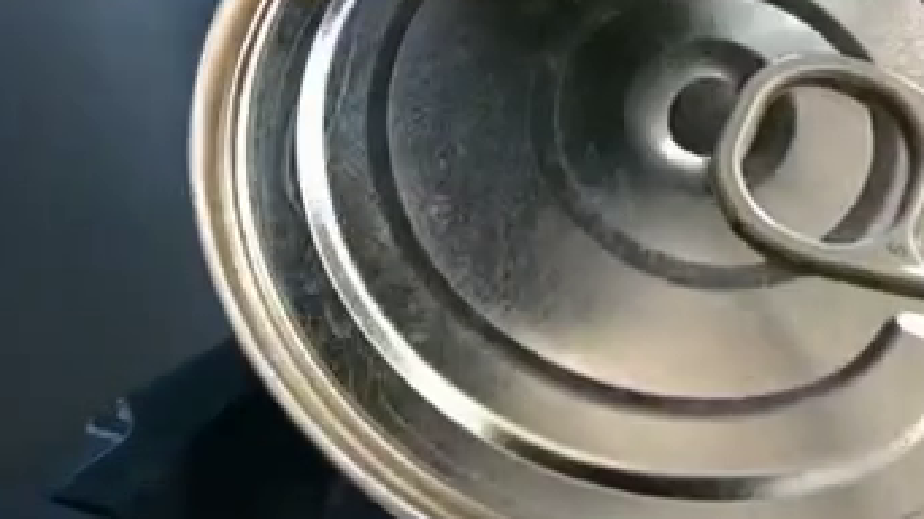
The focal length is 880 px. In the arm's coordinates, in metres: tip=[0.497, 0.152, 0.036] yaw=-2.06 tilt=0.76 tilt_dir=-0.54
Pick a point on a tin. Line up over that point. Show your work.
Tin: at (693, 166)
Going straight down, the gripper lands at: (662, 342)
Gap right in the picture ≈ -0.001 m
Gap up in the picture ≈ 0.010 m
Picture right, in the arm's axes = (cos(yaw), sin(yaw)) = (cos(-2.06), sin(-2.06)) = (-0.470, -0.883)
Picture up, in the arm's axes = (-sin(yaw), cos(yaw)) = (0.883, -0.470)
Move = gap right * picture right + gap up * picture up = -0.001 * (-0.470, -0.883) + 0.010 * (0.883, -0.470) = (0.009, -0.004) m
Target = tip + move = (0.497, 0.152) + (0.009, -0.004) = (0.506, 0.148) m
Distance to move = sqrt(0.009^2 + (-0.004)^2) = 0.010 m
Lined up before moving (within 0.02 m)? 0.010 < 0.02, so yes
